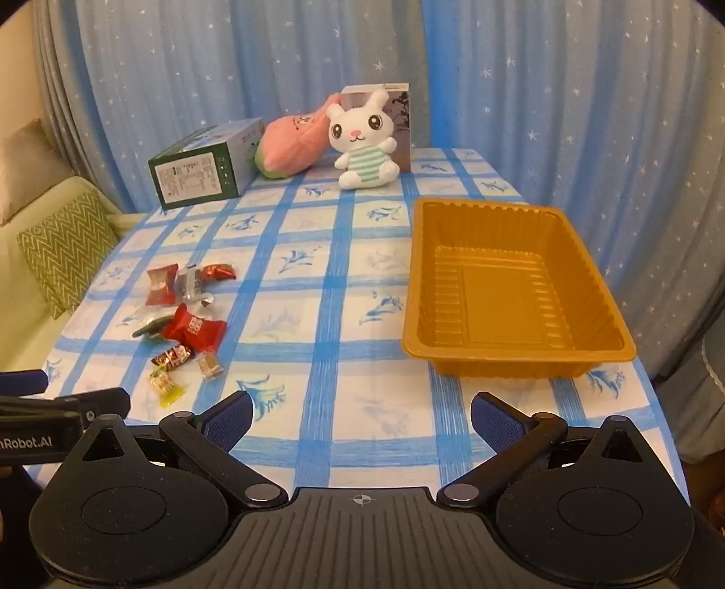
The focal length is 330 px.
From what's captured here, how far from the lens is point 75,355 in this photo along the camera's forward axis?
367 millimetres

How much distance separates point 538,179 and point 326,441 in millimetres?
851

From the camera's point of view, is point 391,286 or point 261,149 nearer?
point 391,286

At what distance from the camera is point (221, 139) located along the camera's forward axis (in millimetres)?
595

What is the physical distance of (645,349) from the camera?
0.993m

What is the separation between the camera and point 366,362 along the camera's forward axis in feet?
1.111

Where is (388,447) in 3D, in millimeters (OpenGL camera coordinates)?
(23, -112, -271)

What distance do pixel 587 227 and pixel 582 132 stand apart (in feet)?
1.038

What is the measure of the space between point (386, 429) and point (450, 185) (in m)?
0.509

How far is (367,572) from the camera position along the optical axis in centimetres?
3.9

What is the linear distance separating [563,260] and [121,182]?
64.11 inches

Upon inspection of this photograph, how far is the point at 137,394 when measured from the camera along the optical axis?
0.321 m

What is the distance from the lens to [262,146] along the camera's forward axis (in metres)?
0.656

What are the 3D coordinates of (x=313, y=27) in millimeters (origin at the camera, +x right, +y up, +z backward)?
(-125, 767, -666)

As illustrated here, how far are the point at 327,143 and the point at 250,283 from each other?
0.403 m

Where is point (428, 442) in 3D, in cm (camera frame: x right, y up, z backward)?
(5.8, -10.8, -27.1)

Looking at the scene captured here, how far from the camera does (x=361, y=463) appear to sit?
0.863 ft

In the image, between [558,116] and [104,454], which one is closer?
[104,454]

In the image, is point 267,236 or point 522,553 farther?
point 267,236

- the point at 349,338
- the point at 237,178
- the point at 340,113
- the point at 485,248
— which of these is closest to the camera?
the point at 349,338

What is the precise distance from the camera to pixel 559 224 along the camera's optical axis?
39.6cm

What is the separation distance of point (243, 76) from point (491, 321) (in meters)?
0.975

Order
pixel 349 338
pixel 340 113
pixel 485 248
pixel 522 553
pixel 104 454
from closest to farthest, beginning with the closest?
pixel 522 553 < pixel 104 454 < pixel 349 338 < pixel 485 248 < pixel 340 113
